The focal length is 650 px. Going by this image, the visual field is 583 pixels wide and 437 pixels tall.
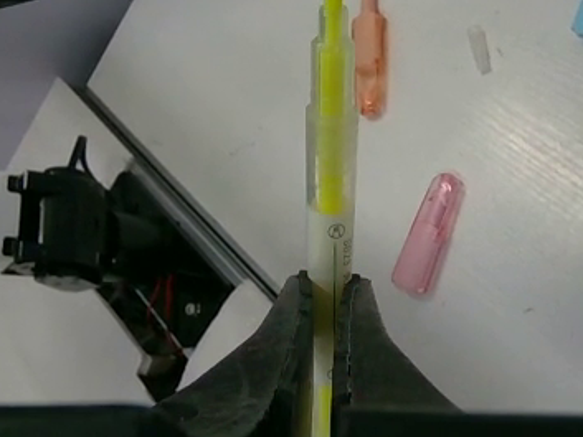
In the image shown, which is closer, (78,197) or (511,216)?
(511,216)

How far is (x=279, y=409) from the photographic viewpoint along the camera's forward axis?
7.7 centimetres

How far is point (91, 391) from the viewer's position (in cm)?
64.2

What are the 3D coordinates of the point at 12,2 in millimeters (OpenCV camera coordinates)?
(-51, -39, 122)

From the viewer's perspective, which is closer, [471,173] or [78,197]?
[471,173]

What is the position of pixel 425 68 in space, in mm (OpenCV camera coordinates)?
(99, -111, 470)

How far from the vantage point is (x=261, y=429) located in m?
0.066

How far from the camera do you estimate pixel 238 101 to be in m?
0.591

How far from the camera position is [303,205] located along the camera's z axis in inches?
20.51

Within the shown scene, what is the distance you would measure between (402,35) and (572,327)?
0.823ft

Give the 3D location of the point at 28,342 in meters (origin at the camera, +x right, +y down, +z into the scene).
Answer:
(-0.279, 0.133, 0.724)

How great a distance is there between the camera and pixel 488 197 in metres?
0.420

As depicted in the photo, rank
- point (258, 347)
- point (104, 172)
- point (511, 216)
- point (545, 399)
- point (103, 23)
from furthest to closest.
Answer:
1. point (103, 23)
2. point (104, 172)
3. point (511, 216)
4. point (545, 399)
5. point (258, 347)

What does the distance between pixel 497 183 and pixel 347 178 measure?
1.034 feet

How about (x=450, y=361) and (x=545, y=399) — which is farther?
(x=450, y=361)

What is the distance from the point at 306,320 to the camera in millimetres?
114

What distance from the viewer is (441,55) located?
1.519 feet

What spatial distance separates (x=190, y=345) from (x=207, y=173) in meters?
0.153

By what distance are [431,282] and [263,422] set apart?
38.0 centimetres

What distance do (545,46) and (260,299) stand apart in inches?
11.21

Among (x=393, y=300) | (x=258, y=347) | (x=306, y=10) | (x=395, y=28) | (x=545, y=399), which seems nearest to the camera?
(x=258, y=347)

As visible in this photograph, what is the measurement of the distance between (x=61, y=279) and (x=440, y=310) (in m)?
0.282

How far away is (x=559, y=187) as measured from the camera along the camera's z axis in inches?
15.39
